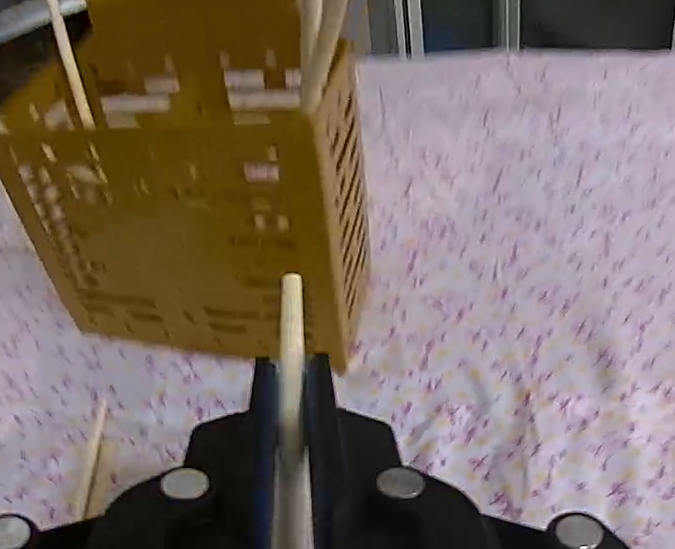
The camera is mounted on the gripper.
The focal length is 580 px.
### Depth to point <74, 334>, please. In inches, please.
~11.8 in

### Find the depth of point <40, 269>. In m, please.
~0.341 m

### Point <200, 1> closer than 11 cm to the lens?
No

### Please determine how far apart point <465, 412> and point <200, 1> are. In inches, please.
~8.6 in

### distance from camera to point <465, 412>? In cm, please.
~24.9 cm

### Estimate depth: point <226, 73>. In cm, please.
~25.8 cm

